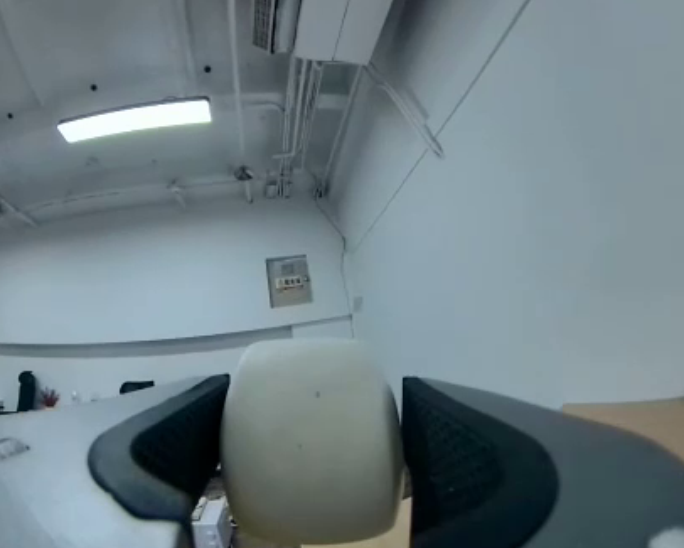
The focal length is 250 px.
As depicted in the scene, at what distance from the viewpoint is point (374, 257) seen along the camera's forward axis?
209.6 centimetres

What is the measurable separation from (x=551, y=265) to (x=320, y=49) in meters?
1.57

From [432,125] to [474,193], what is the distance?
46.3 cm

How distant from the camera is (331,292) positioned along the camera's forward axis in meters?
2.58

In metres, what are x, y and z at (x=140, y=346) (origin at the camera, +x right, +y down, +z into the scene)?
(-1.944, 0.744, 2.037)

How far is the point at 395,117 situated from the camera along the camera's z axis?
1.50 m

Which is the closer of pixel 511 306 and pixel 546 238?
pixel 546 238

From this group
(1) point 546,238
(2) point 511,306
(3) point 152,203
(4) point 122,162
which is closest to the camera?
(1) point 546,238

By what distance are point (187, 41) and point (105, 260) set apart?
2.26m

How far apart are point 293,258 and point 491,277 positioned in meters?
1.92

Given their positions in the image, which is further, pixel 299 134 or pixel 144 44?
pixel 299 134

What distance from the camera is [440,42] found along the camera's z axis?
3.266 feet

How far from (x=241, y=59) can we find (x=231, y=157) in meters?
0.94

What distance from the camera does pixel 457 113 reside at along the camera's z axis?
1.04 meters

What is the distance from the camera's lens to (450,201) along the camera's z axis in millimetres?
1217

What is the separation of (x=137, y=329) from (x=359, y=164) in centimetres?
259.9

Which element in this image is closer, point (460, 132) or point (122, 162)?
point (460, 132)

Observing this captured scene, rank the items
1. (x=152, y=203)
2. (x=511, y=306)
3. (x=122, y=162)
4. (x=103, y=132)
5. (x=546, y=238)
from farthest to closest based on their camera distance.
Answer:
1. (x=152, y=203)
2. (x=122, y=162)
3. (x=103, y=132)
4. (x=511, y=306)
5. (x=546, y=238)

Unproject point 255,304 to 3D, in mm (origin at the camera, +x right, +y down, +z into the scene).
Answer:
(-830, 299, 2367)

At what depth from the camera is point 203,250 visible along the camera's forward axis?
7.760 feet

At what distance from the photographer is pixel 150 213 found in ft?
7.57

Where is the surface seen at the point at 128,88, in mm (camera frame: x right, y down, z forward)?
(-1601, -1407, 1274)

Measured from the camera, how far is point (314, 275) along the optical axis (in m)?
2.59
